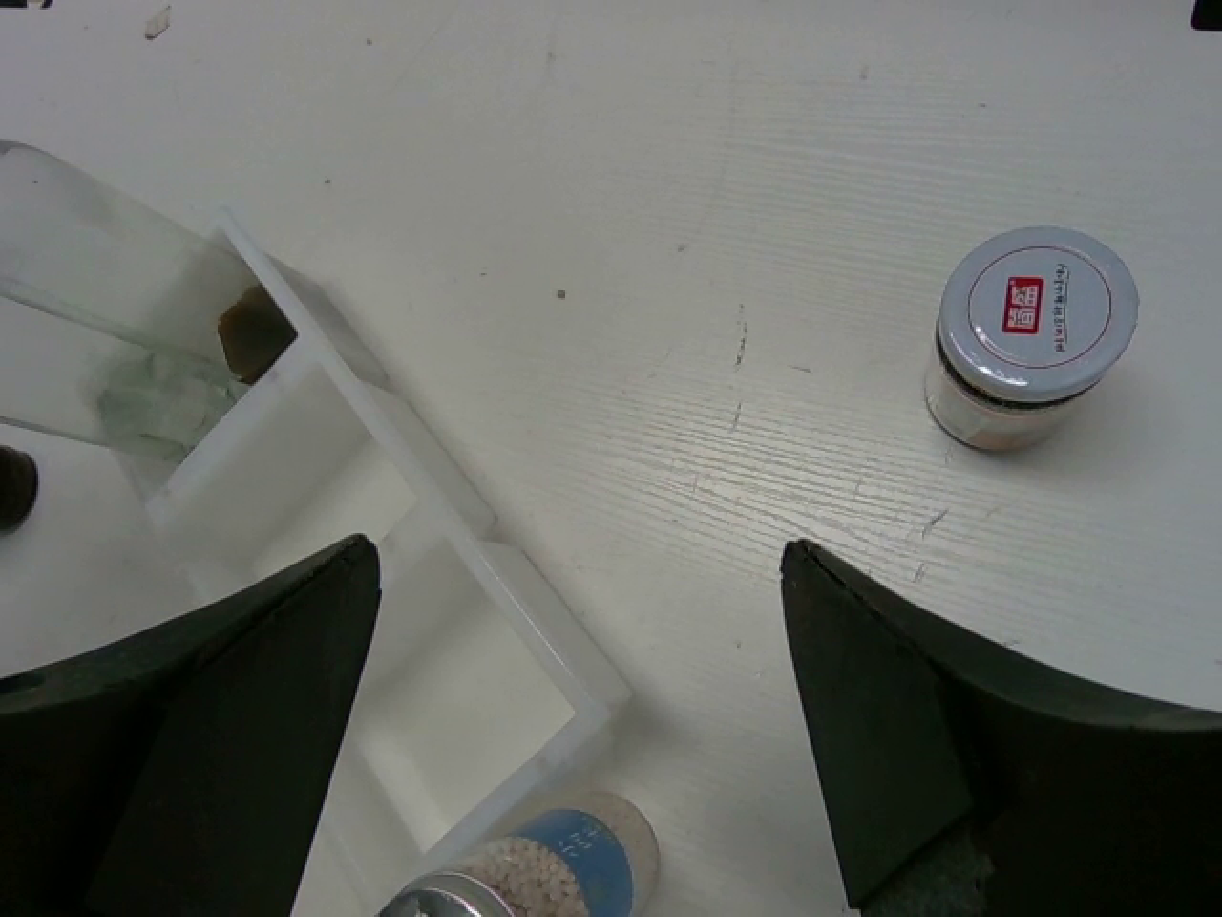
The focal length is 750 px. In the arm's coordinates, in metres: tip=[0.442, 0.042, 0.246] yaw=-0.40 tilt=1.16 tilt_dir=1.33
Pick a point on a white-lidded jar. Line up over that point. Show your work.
White-lidded jar: pixel (1032, 335)
Going straight down, the gripper lands at: (759, 615)
Error right in the image ≈ 0.112 m
Error up in the image ≈ 0.087 m
Image right, in the arm's axes = (cos(yaw), sin(yaw)) = (cos(-0.40), sin(-0.40)) = (0.921, -0.389)
Image up, in the arm's axes = (-sin(yaw), cos(yaw)) = (0.389, 0.921)
Move = error right × image right + error up × image up = 0.112 × (0.921, -0.389) + 0.087 × (0.389, 0.921) = (0.137, 0.037) m
Target = tip + move = (0.442, 0.042) + (0.137, 0.037) = (0.579, 0.079) m
Length of the move = √(0.137² + 0.037²) = 0.142 m
Lined up to begin with (within 0.02 m)? 0.142 ≥ 0.02, so no
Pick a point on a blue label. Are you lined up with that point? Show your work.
Blue label: pixel (598, 862)
Going straight down, the gripper lands at: (759, 615)
Error right in the image ≈ -0.059 m
Error up in the image ≈ -0.102 m
Image right, in the arm's axes = (cos(yaw), sin(yaw)) = (cos(-0.40), sin(-0.40)) = (0.921, -0.389)
Image up, in the arm's axes = (-sin(yaw), cos(yaw)) = (0.389, 0.921)
Move = error right × image right + error up × image up = -0.059 × (0.921, -0.389) + (-0.102) × (0.389, 0.921) = (-0.094, -0.071) m
Target = tip + move = (0.442, 0.042) + (-0.094, -0.071) = (0.348, -0.029) m
Length of the move = √((-0.094)² + (-0.071)²) = 0.118 m
Lined up (within 0.02 m)? 0.118 ≥ 0.02, so no
